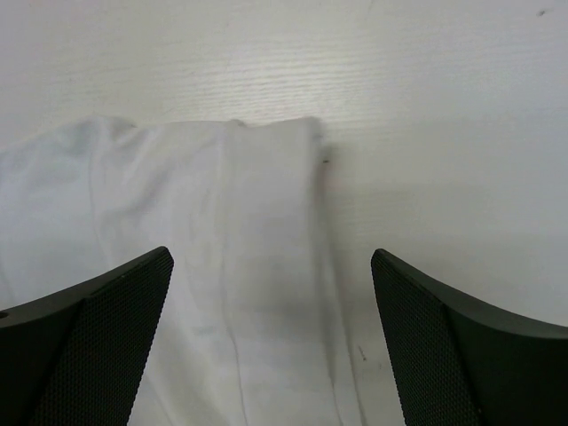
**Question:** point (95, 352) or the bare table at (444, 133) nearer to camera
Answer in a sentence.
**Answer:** For point (95, 352) versus the bare table at (444, 133), closer to the camera is point (95, 352).

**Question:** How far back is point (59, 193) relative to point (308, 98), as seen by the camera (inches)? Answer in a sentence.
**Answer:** How much farther point (59, 193) is than point (308, 98) from the camera: 1.7 inches.

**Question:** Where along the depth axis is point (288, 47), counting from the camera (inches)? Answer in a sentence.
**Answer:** From where the picture was taken, point (288, 47) is about 9.6 inches away.

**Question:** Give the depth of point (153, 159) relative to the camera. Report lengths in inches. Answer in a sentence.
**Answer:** The z-distance from the camera to point (153, 159) is 10.7 inches.

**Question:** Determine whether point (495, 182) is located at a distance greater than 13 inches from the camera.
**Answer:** nope

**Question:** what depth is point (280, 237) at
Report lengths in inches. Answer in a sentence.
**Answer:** The distance from the camera to point (280, 237) is 10.3 inches.

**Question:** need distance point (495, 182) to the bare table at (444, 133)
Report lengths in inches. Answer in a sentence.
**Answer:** From point (495, 182) to the bare table at (444, 133) it is 1.9 inches.

